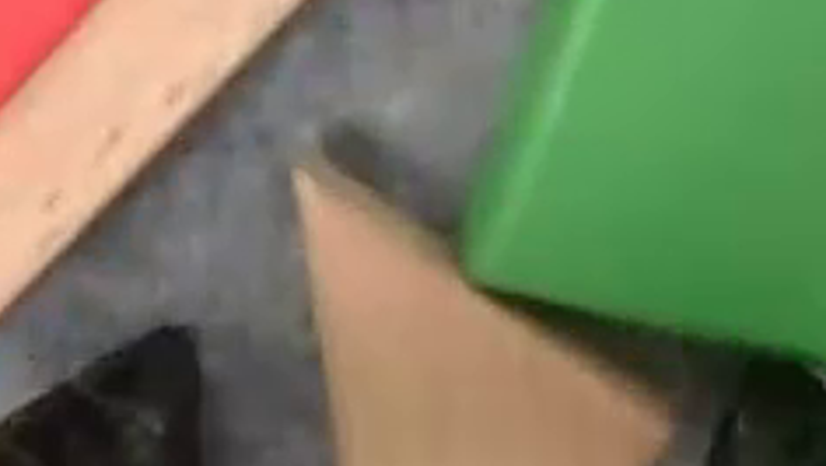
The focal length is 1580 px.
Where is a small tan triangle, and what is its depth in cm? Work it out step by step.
Position in the image: (488, 443)
Edges: (337, 455), (663, 408)
Size in pixels = √((663 - 337)² + (455 - 408)²) = 329 px
Actual size ≈ 2.4 cm
Distance from the camera = focal length · actual size / size in pixels = 1580 · 2.4 / 329 = 11.5 cm
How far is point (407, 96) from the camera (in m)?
0.116
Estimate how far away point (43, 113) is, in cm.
10.4
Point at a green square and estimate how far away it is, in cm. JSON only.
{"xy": [817, 40], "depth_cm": 10.7}
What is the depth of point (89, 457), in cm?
11.0
